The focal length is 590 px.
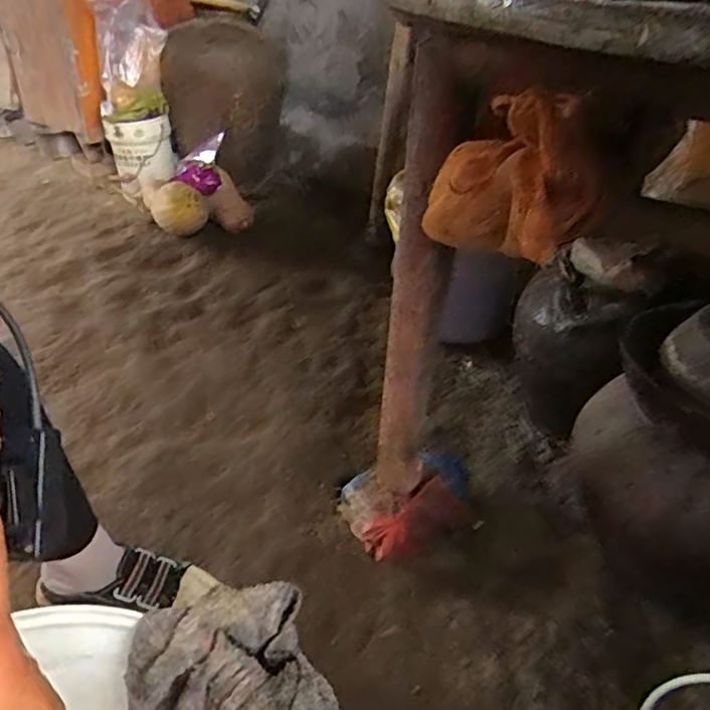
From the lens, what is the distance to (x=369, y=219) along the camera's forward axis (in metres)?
1.529

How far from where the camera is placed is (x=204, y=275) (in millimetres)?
1370

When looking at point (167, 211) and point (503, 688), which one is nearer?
point (503, 688)

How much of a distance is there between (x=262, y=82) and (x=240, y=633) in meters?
1.582

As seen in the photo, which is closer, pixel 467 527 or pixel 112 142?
pixel 467 527

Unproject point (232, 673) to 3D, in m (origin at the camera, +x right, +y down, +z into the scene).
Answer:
(-0.071, 0.186, 0.343)

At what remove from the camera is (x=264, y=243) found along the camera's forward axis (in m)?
1.811

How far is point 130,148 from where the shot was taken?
1.629 m

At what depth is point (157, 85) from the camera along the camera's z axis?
63.66 inches

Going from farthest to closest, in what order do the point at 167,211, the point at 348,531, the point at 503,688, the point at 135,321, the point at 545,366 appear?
the point at 167,211
the point at 135,321
the point at 545,366
the point at 348,531
the point at 503,688

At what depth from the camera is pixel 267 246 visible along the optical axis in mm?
1810

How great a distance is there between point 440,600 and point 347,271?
3.256 ft

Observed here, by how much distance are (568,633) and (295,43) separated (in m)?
1.603

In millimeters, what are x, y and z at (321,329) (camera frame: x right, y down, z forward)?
(-72, -55, 1255)

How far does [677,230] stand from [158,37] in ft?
4.964

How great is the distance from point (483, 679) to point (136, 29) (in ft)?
5.400

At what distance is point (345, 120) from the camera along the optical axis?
1.641m

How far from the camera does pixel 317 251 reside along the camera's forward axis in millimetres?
1681

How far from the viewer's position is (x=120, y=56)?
151.4cm

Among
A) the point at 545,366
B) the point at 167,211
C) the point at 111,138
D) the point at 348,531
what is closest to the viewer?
the point at 348,531

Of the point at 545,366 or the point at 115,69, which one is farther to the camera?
the point at 115,69

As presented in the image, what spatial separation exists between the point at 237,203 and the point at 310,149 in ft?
1.102

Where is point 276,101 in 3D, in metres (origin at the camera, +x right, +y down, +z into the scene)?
(-0.236, -0.758, 1.752)
